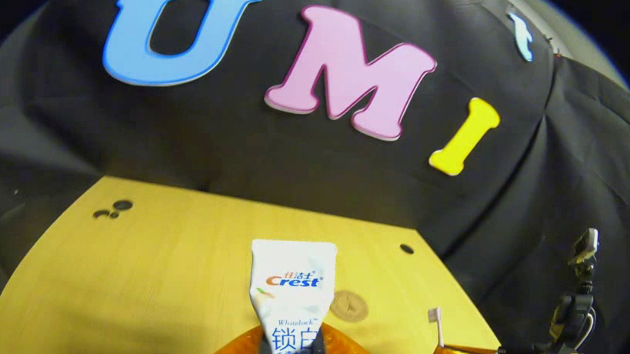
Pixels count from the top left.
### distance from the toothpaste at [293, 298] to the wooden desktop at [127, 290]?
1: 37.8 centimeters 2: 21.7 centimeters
1

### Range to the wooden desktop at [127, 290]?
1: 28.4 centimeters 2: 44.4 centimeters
1

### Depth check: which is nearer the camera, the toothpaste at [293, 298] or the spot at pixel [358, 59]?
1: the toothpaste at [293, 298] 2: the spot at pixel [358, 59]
1

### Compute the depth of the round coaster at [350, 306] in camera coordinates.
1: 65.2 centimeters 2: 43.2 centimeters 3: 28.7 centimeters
2

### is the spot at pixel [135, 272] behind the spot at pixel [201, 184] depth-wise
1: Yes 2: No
2

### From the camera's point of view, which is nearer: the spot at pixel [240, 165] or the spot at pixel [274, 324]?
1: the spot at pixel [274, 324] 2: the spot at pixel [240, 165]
1

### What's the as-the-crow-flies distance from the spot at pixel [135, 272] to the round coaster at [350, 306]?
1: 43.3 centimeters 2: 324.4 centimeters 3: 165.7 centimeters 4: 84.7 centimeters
1

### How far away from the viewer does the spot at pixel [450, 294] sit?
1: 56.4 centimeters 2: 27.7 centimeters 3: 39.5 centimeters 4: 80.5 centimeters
1

